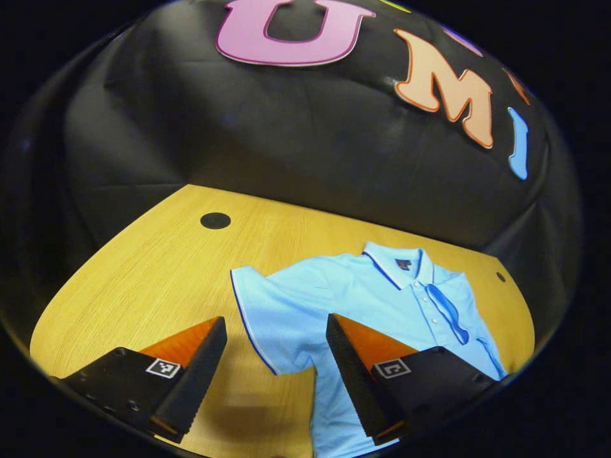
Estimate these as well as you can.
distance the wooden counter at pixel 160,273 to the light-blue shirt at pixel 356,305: 249mm
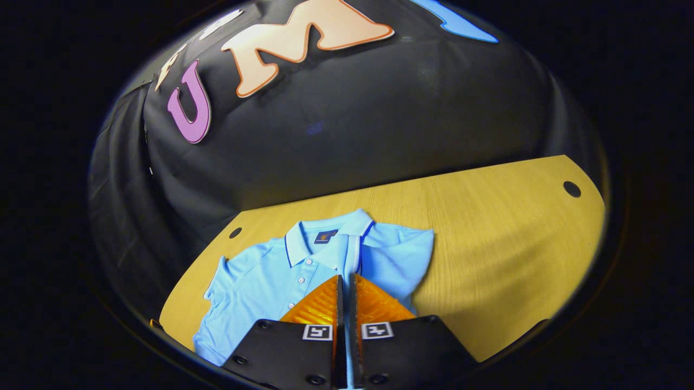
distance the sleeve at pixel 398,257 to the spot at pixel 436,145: 256mm
